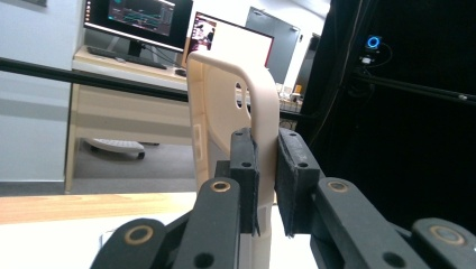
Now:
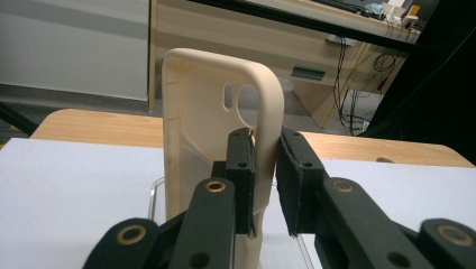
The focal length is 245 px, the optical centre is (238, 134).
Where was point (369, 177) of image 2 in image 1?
hidden
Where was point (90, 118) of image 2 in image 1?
[22, 203]
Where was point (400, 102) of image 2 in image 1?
hidden
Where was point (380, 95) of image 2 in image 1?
hidden
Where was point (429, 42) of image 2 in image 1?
[308, 112]
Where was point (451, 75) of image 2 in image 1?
[328, 135]
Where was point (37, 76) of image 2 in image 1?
out of view
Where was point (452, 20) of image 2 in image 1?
[318, 98]
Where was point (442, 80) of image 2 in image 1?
[323, 138]
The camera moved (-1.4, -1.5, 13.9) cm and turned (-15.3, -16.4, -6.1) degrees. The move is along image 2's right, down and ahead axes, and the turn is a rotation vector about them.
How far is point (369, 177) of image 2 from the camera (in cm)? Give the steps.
Match in image 1: hidden, so can't triangulate
Depth ≈ 36.3 cm
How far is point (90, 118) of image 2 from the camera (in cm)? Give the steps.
Match in image 1: (22, 203)
Lens distortion: small
Without the rotation = (22, 203) rotated by (15.3, 16.4, 6.1) degrees = (125, 114)
Shift in x = 125 - 90 = 35 px
Pixels from centre = 125 - 238 = -113 px
Depth = (focal length × move right - pixels from centre × move ahead) / shift = (245 × (-1.4) - (-113) × 13.9) / 35 = (-343 - (-1570.7)) / 35 = 1227.7 / 35 = 35.1 cm
